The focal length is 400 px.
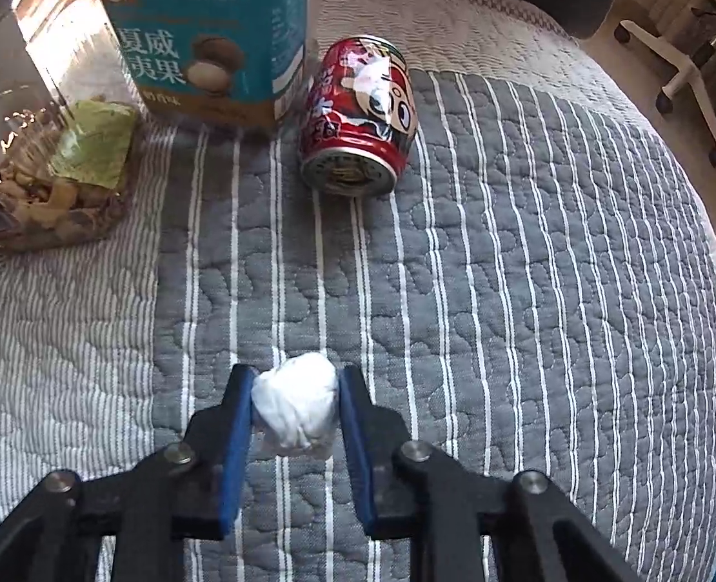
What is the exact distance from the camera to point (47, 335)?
15.5 centimetres

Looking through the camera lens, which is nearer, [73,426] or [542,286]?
[73,426]

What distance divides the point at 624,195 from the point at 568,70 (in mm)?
129

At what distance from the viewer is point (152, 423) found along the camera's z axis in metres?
0.159

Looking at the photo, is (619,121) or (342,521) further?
(619,121)

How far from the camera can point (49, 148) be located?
0.147 m

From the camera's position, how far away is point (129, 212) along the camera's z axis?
0.597 feet

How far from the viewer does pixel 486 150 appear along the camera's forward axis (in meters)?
0.239

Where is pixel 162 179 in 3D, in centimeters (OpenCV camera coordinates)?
(-10.6, -6.2, 19.2)

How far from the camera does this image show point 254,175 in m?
0.202

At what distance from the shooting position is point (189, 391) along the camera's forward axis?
16.7 cm

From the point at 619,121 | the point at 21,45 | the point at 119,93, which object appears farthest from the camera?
the point at 619,121

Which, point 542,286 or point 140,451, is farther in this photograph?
point 542,286

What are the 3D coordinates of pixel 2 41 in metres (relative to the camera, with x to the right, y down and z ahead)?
(-0.149, -0.110, 0.092)

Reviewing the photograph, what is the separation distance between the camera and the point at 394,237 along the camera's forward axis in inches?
8.24

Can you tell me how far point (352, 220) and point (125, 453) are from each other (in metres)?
0.164

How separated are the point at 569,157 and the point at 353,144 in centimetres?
18.8

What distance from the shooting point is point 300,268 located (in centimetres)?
19.6

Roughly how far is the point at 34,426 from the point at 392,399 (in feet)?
0.593

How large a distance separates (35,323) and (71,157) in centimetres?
8.9

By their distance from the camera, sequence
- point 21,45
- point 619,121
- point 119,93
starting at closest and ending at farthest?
point 21,45
point 119,93
point 619,121

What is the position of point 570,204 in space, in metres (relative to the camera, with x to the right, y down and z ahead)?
(0.155, -0.059, 0.251)

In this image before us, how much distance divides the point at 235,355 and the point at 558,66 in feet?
1.179
